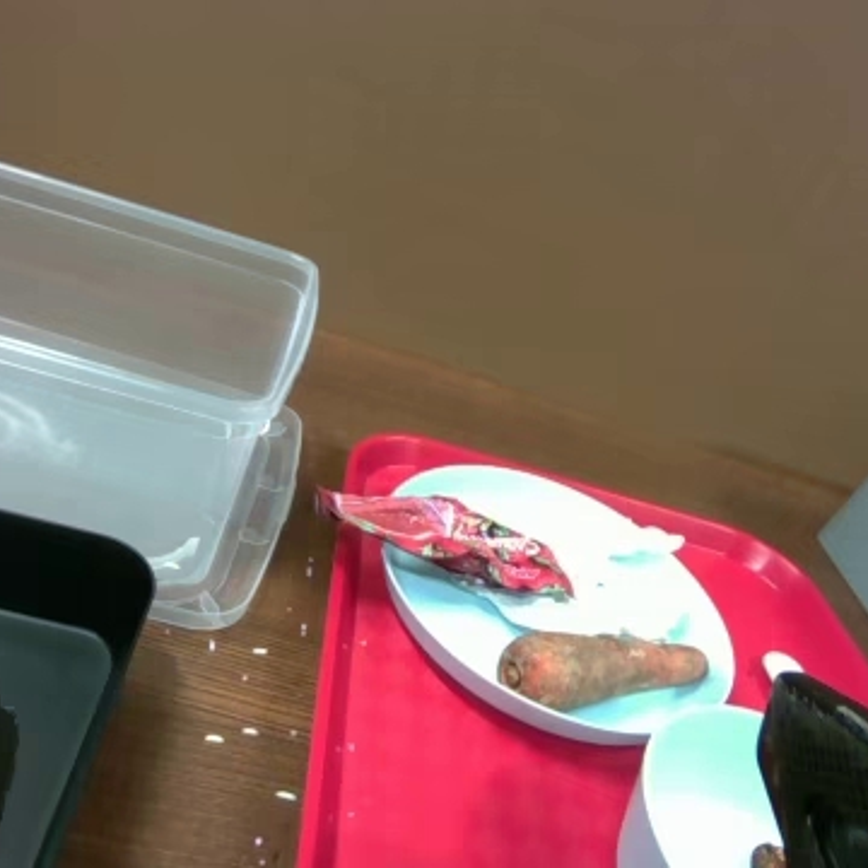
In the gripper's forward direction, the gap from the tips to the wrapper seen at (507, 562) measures 0.236 m.
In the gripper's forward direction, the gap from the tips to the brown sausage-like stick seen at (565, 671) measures 0.171 m.
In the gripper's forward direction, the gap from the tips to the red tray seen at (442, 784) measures 0.134 m.
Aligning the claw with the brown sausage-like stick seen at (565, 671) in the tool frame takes 0.072 m to the right and 0.152 m down.
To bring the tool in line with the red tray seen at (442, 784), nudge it right.
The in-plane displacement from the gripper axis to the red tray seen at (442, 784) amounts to 0.021 m to the right and 0.173 m down.
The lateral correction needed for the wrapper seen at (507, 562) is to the right.
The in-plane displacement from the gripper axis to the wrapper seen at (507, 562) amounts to 0.057 m to the right and 0.145 m down.
